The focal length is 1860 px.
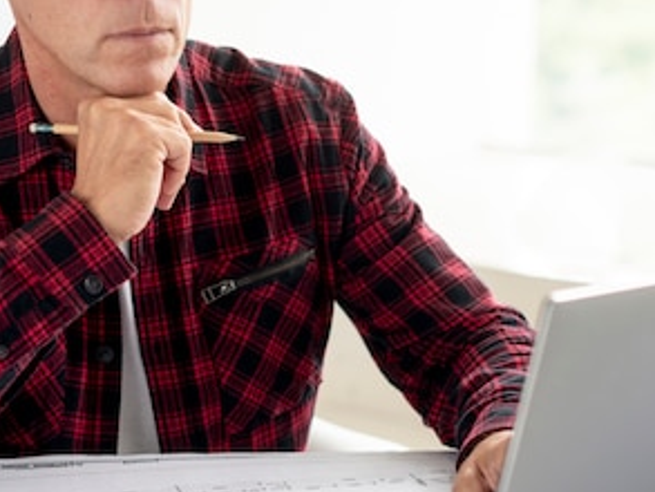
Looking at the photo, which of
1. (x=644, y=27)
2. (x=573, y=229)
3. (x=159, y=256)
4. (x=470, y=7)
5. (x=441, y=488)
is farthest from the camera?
(x=644, y=27)

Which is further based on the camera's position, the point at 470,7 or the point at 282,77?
the point at 470,7

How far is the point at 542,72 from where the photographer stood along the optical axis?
3478 millimetres

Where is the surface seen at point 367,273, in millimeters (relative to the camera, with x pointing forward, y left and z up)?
(1838, -39, -27)

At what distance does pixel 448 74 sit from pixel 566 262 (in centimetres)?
65

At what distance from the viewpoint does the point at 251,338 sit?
1820 millimetres

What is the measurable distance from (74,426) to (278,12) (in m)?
1.44

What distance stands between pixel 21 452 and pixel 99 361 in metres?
0.11

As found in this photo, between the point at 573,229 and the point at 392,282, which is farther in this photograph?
the point at 573,229

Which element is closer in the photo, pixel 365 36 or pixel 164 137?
pixel 164 137

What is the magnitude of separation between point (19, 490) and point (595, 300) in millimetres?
602

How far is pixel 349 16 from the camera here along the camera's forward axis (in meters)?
3.16

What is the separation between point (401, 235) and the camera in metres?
1.85

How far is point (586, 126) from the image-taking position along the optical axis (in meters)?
3.55

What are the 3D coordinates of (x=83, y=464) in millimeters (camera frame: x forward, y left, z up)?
(1523, 200, -179)

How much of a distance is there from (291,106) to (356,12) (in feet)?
4.32

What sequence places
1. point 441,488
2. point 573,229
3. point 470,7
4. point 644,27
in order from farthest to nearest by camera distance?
point 644,27, point 470,7, point 573,229, point 441,488

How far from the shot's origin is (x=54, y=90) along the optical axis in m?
1.79

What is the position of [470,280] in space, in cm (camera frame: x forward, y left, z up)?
(181, -14, -3)

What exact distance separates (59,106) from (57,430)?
318 mm

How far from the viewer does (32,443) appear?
1721mm

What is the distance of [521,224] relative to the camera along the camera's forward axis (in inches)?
112

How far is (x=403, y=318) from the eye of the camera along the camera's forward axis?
5.95 ft
